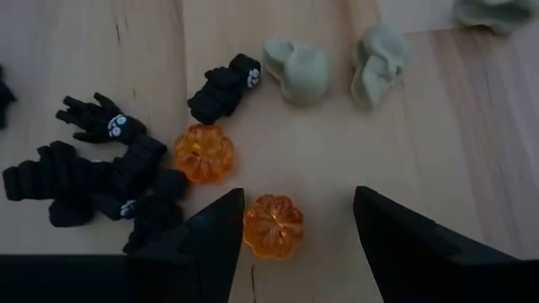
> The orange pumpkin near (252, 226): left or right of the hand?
left
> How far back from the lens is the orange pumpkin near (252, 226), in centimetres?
10.0
